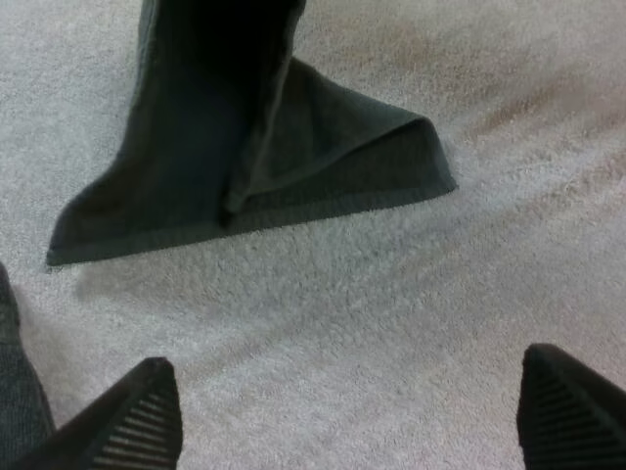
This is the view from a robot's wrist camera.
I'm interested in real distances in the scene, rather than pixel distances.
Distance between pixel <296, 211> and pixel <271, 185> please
26mm
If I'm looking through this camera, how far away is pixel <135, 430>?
83mm
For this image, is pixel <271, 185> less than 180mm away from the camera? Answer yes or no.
no
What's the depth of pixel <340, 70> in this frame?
496mm
